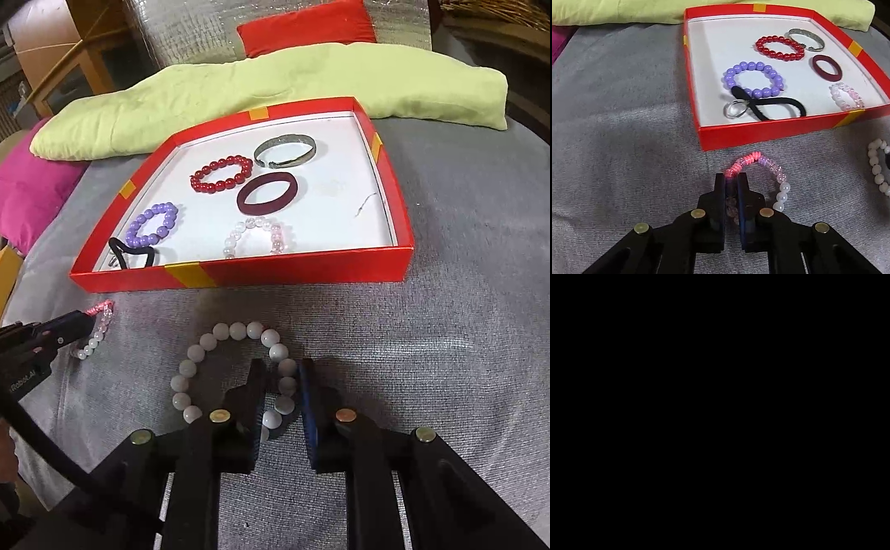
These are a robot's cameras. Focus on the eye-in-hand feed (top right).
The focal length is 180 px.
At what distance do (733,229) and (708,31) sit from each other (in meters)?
0.259

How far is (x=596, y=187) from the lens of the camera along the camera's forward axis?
124 millimetres

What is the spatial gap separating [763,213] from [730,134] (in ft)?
0.206

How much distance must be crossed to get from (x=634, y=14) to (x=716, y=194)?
1.055ft

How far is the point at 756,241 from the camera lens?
0.217 ft

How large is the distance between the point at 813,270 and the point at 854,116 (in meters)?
0.146

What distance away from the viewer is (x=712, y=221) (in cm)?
7.7

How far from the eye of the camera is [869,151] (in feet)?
0.446

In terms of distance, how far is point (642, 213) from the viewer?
0.116 meters

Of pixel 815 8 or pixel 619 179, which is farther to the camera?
pixel 815 8

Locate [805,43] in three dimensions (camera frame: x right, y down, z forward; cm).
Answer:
(12.9, -14.4, 22.9)

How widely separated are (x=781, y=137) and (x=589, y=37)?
0.405m

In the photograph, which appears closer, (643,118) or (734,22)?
(643,118)

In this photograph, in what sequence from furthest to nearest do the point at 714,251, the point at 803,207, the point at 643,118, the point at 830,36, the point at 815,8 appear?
1. the point at 815,8
2. the point at 830,36
3. the point at 643,118
4. the point at 803,207
5. the point at 714,251

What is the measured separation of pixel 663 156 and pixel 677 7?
26.3 centimetres

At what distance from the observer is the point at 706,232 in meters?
0.073

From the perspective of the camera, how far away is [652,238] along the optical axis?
6.6 cm

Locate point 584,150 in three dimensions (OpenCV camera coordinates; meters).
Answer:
(-0.136, 0.015, 0.142)

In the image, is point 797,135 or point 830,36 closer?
point 797,135

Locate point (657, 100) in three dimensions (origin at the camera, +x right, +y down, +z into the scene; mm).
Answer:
(-65, -37, 175)

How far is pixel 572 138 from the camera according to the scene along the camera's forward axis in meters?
0.149

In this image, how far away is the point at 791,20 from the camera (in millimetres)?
280

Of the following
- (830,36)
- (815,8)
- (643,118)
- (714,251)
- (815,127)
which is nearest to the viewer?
(714,251)
